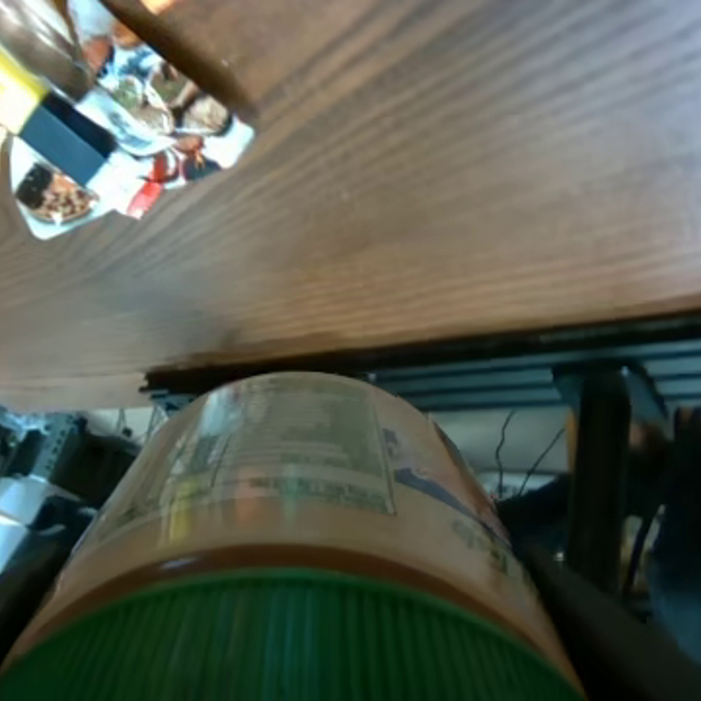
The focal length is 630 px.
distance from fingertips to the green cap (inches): 1.5
